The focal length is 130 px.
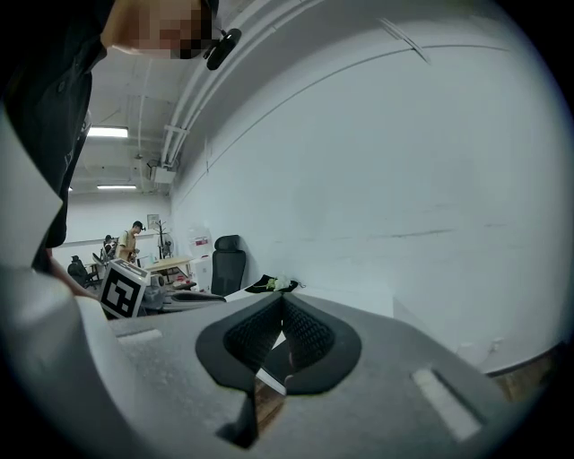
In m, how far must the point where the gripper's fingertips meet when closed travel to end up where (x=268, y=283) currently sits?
0.832

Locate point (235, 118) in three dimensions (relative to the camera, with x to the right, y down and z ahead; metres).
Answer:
(-0.550, -1.272, 1.300)

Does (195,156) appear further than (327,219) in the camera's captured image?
Yes

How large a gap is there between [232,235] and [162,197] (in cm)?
498.5

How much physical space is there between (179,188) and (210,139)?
7.123ft

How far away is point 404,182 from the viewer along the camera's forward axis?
1.563ft

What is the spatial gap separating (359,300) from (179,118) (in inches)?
104.45

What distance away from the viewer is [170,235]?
4.215m

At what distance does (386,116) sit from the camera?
1.543ft

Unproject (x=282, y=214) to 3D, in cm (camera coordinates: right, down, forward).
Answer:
(-0.1, -8.4, 94.5)

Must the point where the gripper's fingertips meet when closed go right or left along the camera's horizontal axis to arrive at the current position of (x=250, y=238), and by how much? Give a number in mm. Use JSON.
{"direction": "left", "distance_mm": 276}

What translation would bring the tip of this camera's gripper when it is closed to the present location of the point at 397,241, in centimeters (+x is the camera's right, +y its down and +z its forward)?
(54.1, 1.6, 40.7)

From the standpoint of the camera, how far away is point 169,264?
2.023 metres

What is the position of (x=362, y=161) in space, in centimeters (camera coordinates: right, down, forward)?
(40.6, -32.8, 58.7)

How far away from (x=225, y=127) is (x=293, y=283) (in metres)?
1.930

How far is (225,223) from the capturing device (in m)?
1.486

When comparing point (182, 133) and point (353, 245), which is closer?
point (353, 245)

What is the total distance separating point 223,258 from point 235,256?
0.194 meters

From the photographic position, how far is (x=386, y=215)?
543 mm

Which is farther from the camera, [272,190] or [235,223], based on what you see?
[235,223]

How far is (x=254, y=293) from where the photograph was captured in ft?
2.741

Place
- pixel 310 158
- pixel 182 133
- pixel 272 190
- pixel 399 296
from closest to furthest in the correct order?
1. pixel 399 296
2. pixel 310 158
3. pixel 272 190
4. pixel 182 133

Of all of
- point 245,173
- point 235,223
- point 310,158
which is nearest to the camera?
point 310,158

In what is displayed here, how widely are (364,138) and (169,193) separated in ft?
19.906

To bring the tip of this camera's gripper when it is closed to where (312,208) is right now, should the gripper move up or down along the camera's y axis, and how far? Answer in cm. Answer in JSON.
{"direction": "up", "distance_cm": 16.2}

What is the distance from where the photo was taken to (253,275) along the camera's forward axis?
1.218 metres

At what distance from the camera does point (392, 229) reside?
528mm
